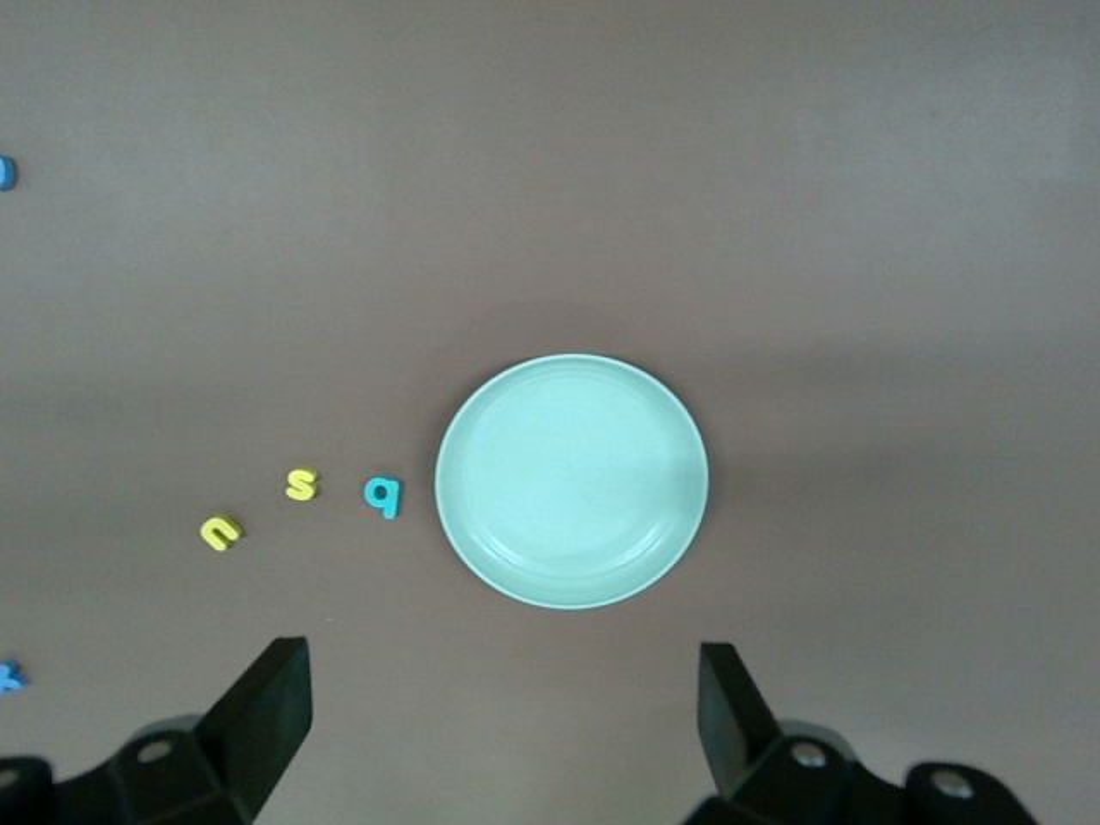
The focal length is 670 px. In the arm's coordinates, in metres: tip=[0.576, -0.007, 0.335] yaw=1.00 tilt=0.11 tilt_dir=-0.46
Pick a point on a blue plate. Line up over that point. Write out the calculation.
Blue plate: pixel (571, 468)
Spot straight below the gripper: (529, 394)
Error right in the picture ≈ 0.031 m
Error up in the picture ≈ -0.057 m
Picture right, in the arm's axes = (cos(yaw), sin(yaw)) = (cos(1.00), sin(1.00)) = (0.540, 0.841)
Picture up, in the arm's axes = (-sin(yaw), cos(yaw)) = (-0.841, 0.540)
Move = error right × picture right + error up × picture up = 0.031 × (0.540, 0.841) + (-0.057) × (-0.841, 0.540) = (0.065, -0.005) m
New position = tip + move = (0.576, -0.007) + (0.065, -0.005) = (0.641, -0.012) m
Length of the move = √(0.065² + (-0.005)²) = 0.065 m
Lined up before moving (within 0.02 m)? 0.065 ≥ 0.02, so no
